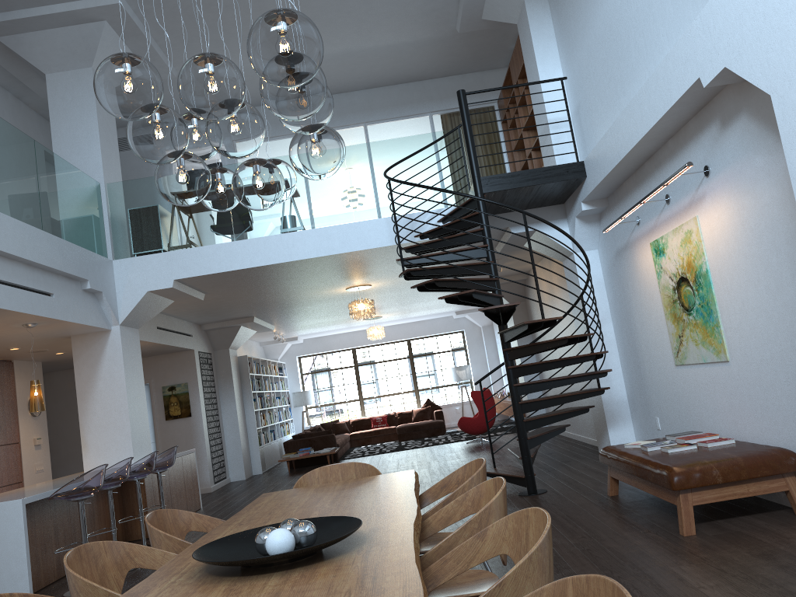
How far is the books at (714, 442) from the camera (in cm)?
532.5
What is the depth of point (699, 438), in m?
5.63
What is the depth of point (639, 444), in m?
5.91
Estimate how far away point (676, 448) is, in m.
5.33
